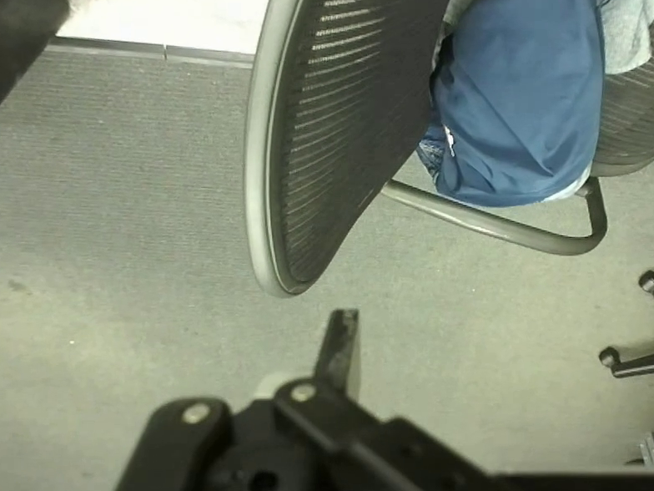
Camera-wise, the pale denim at (631, 20) or the seat at (647, 116), which is closer?
The pale denim
Estimate depth: the spot at (525, 83).
683 mm
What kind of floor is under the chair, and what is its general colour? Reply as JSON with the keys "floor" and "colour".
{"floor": "carpet", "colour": "grey"}
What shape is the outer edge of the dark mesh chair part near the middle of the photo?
Curved, with a rounded end
From the camera, how far is the smoother dark blue cloth at (518, 142)?
728 mm
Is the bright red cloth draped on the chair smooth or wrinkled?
The cloth is blue, not red, and it's wrinkled.
How far do you reckon the smoother dark blue cloth at (518, 142) is from the pale denim at (631, 20)?
232 mm
